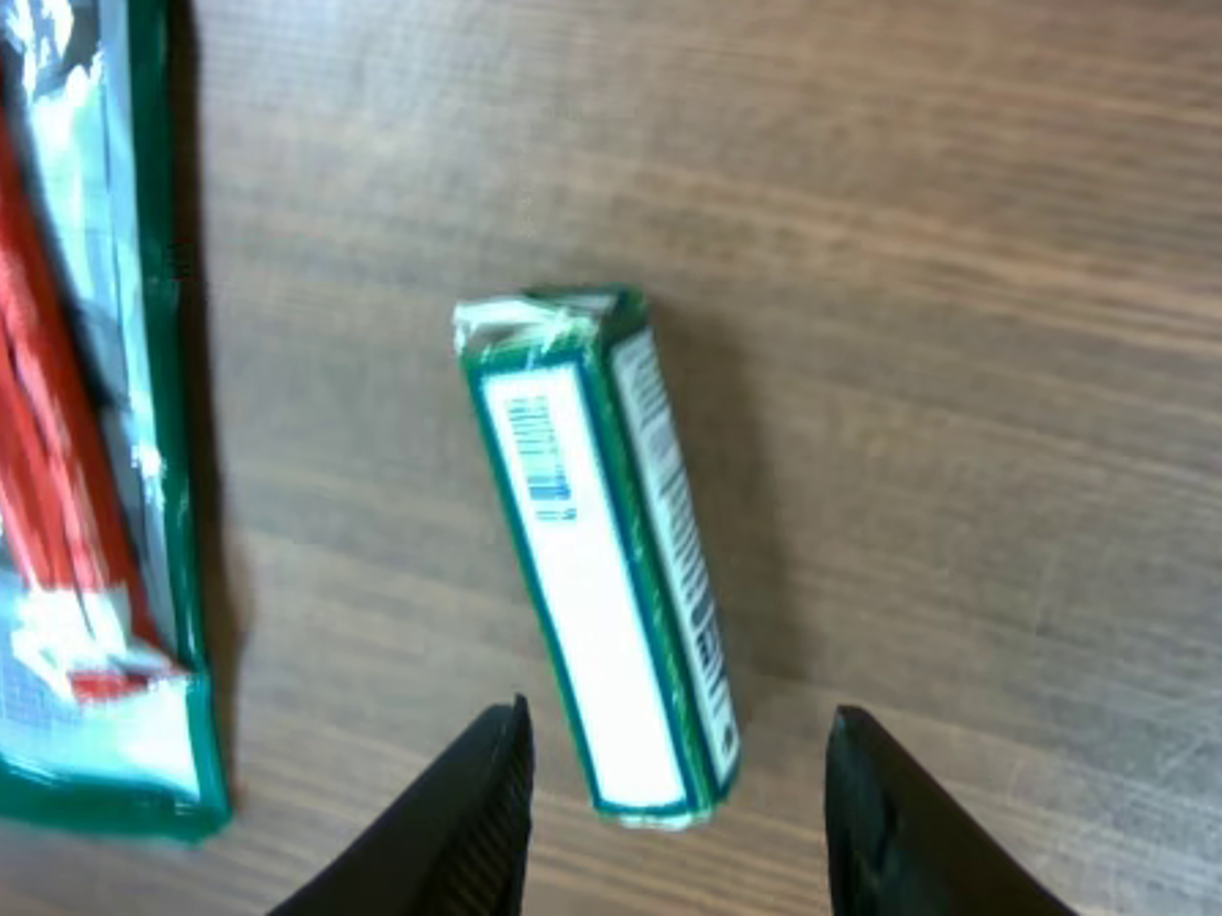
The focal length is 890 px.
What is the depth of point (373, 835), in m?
0.065
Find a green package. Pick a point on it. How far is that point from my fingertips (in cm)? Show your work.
Where the fingertips would meet: at (675, 747), depth: about 9.5 cm
Green package: at (556, 345), depth: about 13.8 cm
Ahead = object depth - fingertip depth = 13.8 - 9.5 = 4.3 cm
Right of the fingertips: about -1.9 cm
Down from the fingertips: about -4.7 cm
Total distance = sqrt(ahead^2 + right^2 + down^2) = sqrt(4.3^2 + (-1.9)^2 + (-4.7)^2) = 6.6 cm
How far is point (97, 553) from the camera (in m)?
0.193
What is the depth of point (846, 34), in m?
0.149
